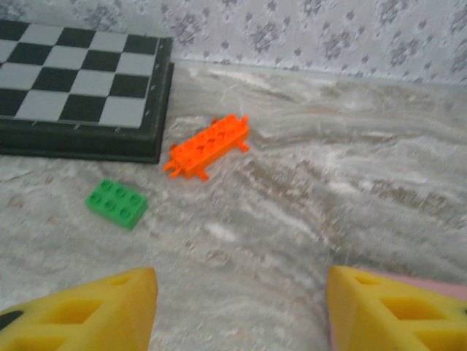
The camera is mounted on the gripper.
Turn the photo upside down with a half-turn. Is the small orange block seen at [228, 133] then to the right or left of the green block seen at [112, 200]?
Left
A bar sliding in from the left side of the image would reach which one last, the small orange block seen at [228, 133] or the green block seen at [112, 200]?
The small orange block
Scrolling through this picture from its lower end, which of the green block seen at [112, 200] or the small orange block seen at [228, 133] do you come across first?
The green block
